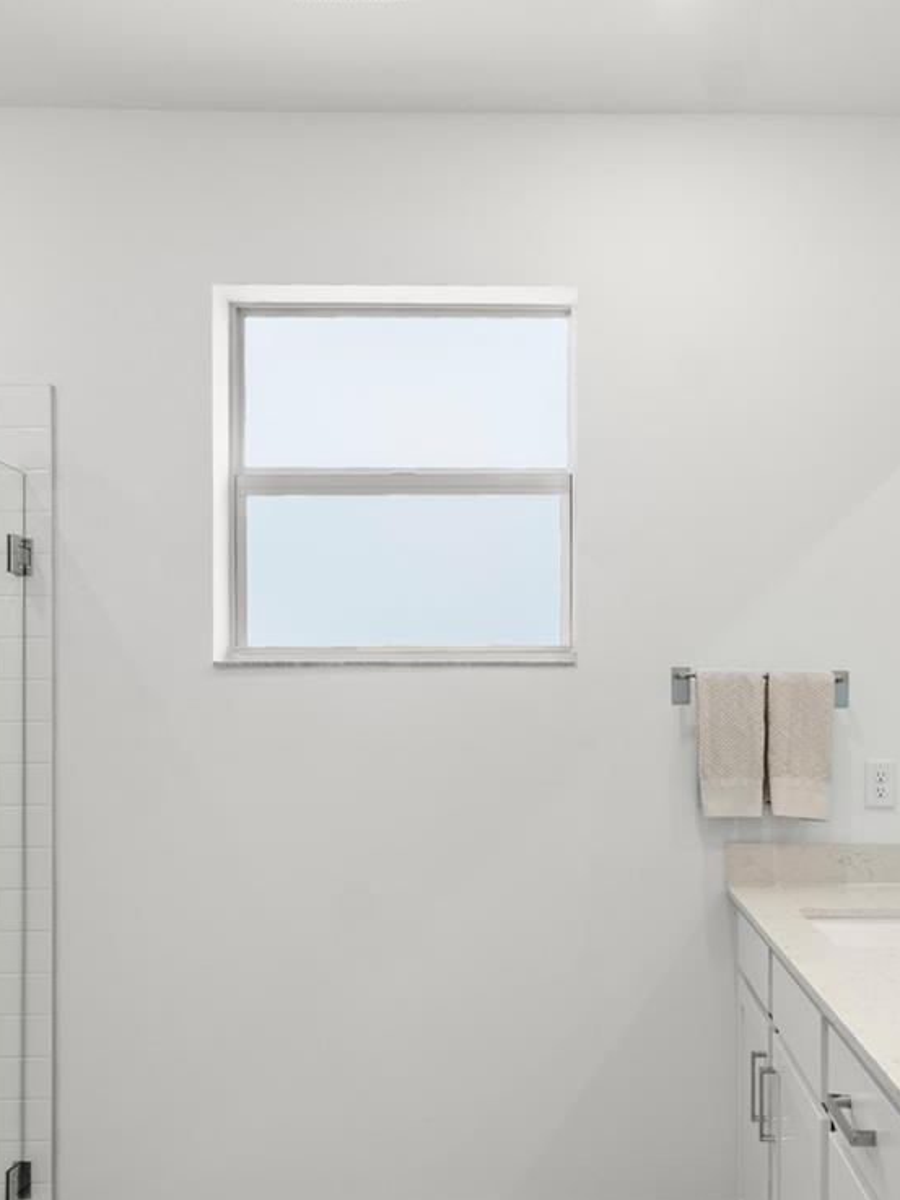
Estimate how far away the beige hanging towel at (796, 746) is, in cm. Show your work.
Edges: (800, 671), (798, 819)
Actual span ~ 36.1 cm
Span in pixels = sqrt((800 - 798)**2 + (819 - 671)**2) = 148 px
Focal length ~ 1080 px
Distance from the camera = focal length * actual span / span in pixels = 1080 * 36.1 / 148 = 263.4 cm
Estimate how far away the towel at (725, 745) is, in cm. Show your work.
Edges: (729, 671), (729, 819)
Actual span ~ 36.0 cm
Span in pixels = 819 - 671 = 148 px
Distance from the camera = focal length * actual span / span in pixels = 1080 * 36.0 / 148 = 262.7 cm
